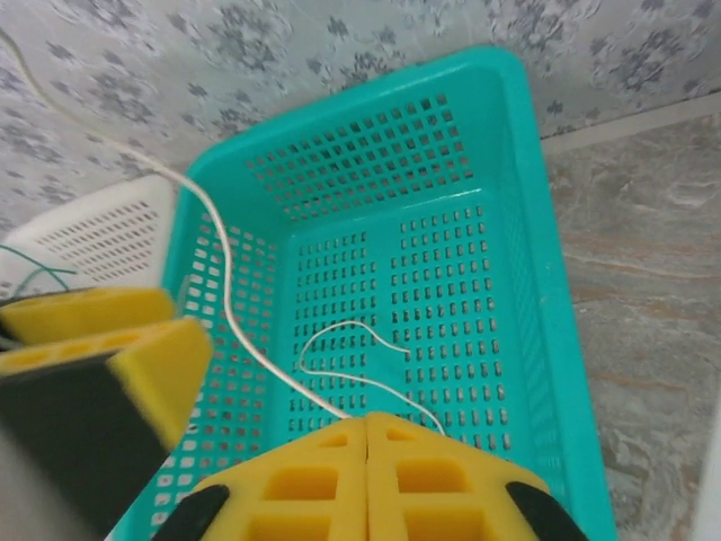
* **the teal basket located at (386, 205) along-axis offset from the fingertips:** 289 mm.
* **end effector to the white basket located at (108, 236) axial:** 342 mm.
* **end effector lateral offset to the teal basket located at (386, 205):** 21 mm right.
